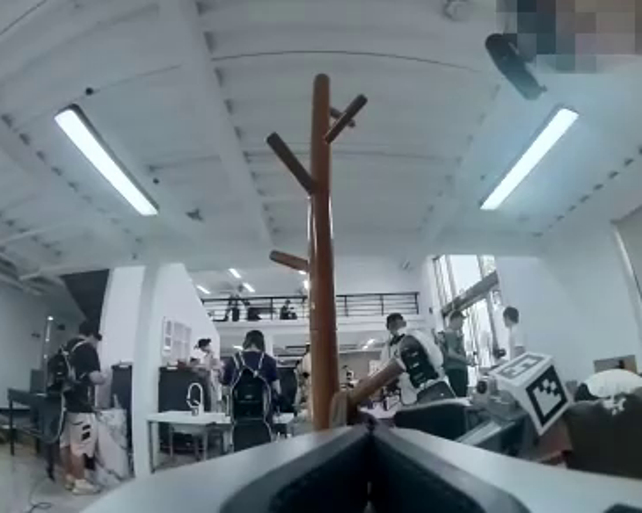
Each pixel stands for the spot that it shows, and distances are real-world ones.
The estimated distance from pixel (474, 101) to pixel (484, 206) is 0.98 meters.
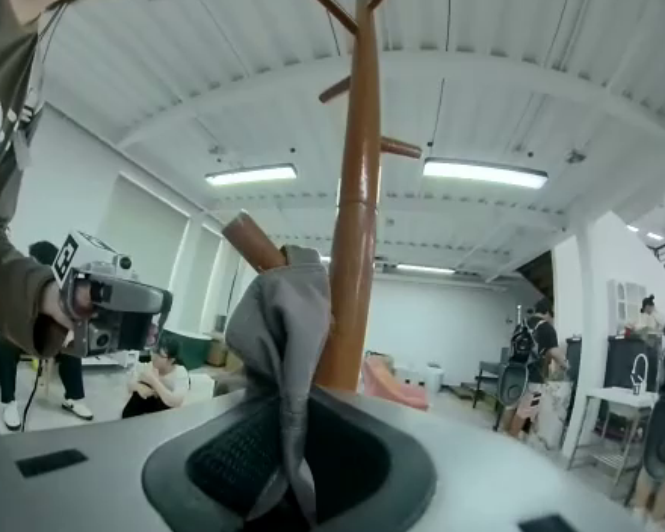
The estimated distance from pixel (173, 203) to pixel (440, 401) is 5.98 meters.
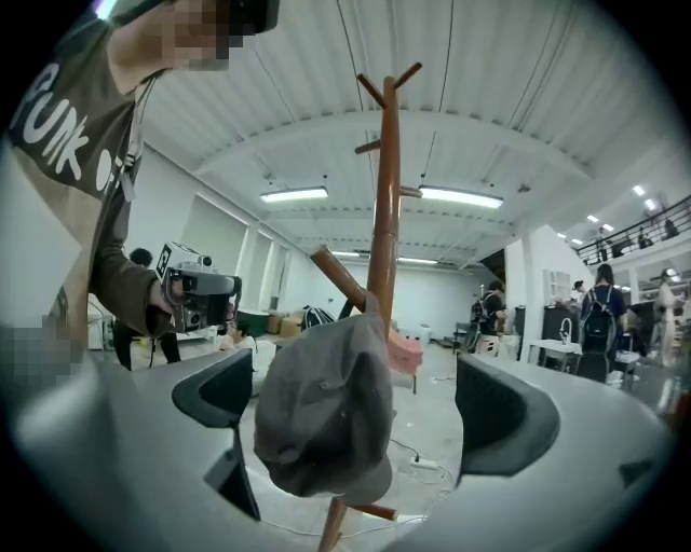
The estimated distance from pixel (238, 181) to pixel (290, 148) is 1.44 meters.
